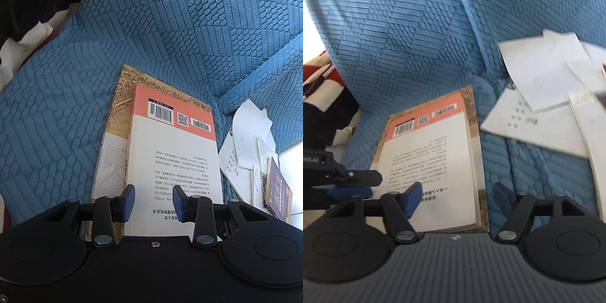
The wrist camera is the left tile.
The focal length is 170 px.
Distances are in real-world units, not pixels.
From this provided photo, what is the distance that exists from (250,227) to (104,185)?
14.3 centimetres

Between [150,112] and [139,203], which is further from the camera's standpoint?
[150,112]

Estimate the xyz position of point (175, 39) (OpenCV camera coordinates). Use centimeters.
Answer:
(4.3, -20.4, 27.0)

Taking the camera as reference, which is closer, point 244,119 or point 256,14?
point 256,14

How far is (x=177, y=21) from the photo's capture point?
238 mm

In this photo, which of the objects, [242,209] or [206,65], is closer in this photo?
[242,209]

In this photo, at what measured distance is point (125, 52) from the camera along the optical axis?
26.4 centimetres

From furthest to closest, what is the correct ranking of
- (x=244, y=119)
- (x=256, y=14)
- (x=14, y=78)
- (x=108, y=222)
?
(x=244, y=119) > (x=256, y=14) > (x=14, y=78) > (x=108, y=222)

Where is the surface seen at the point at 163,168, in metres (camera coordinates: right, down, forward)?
(0.014, 0.020, 0.204)

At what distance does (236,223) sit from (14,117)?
0.717 feet

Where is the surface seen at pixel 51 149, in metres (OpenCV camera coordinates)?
(-0.105, -0.002, 0.161)

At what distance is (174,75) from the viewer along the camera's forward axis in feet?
1.020

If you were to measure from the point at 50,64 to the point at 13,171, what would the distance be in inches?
5.86

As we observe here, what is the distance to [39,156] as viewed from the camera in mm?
152

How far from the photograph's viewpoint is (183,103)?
0.868ft

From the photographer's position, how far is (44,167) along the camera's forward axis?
15.1cm

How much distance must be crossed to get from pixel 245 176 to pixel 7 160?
0.400m

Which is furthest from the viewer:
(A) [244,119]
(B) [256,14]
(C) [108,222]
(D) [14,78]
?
(A) [244,119]

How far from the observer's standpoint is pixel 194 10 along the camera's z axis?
0.216 m

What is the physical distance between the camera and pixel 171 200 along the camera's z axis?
19.3 centimetres

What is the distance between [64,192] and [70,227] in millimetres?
100

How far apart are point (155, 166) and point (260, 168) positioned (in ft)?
1.039

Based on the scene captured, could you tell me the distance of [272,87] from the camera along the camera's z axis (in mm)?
295
